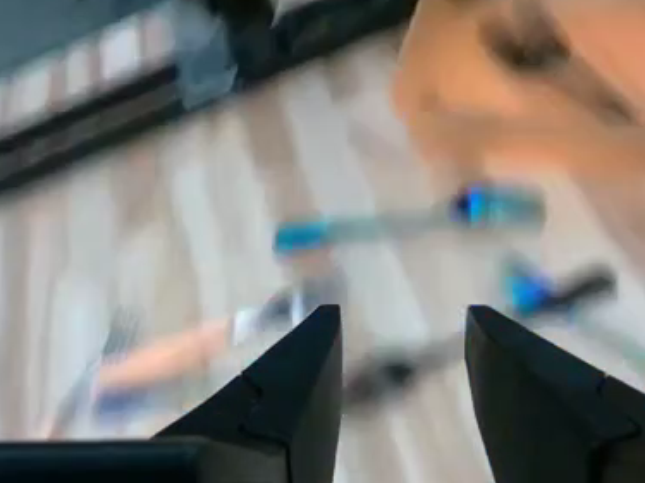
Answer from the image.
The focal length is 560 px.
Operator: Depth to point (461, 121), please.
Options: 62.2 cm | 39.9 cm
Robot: 39.9 cm
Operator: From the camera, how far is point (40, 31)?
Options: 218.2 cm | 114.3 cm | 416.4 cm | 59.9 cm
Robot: 218.2 cm
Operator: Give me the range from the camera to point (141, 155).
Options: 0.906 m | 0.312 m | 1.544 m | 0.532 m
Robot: 0.532 m
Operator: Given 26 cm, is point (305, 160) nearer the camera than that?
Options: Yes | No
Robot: No
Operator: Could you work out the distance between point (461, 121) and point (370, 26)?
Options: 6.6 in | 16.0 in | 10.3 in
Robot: 6.6 in
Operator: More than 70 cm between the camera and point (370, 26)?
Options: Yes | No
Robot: No
